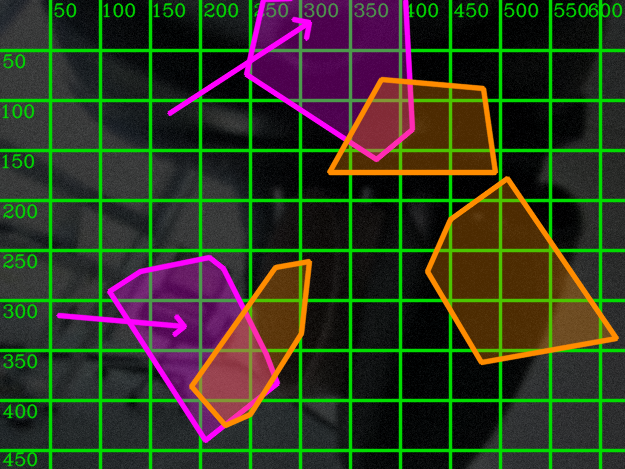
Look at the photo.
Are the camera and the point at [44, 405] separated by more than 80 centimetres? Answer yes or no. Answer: yes
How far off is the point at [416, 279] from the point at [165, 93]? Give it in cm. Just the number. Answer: 5.7
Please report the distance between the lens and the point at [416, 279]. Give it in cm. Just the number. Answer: 6.0
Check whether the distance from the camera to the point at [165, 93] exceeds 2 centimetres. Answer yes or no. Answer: yes
